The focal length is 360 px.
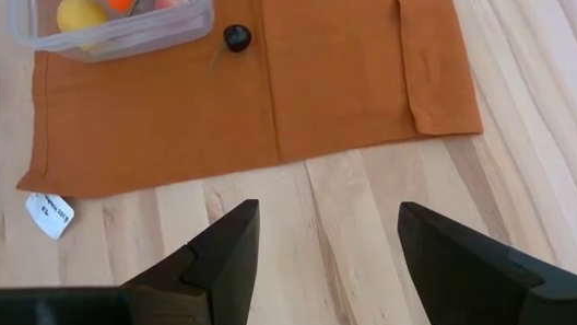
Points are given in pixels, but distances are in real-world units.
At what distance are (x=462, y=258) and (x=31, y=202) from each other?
1.172 ft

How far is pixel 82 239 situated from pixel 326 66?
0.870ft

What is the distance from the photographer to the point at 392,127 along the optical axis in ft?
0.993

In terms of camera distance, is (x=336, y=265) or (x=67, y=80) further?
(x=67, y=80)

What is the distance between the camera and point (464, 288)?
7.5cm

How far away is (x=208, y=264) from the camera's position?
0.218 feet

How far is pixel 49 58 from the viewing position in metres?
0.350

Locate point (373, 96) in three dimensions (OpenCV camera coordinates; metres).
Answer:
(0.074, -0.057, 0.310)

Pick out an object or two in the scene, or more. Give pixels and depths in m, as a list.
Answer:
- orange cloth mat (325, 55): 0.321 m

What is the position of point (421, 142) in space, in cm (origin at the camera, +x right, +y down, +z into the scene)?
(11.3, -1.7, 30.1)

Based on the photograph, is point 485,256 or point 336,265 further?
point 336,265

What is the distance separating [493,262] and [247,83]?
27.9cm

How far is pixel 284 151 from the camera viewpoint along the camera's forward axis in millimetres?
308

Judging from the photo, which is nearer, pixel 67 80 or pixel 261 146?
pixel 261 146

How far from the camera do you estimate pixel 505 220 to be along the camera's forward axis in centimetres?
28.3

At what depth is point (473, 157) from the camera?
0.966 feet

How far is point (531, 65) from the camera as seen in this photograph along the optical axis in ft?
1.000

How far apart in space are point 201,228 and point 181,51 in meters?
0.166
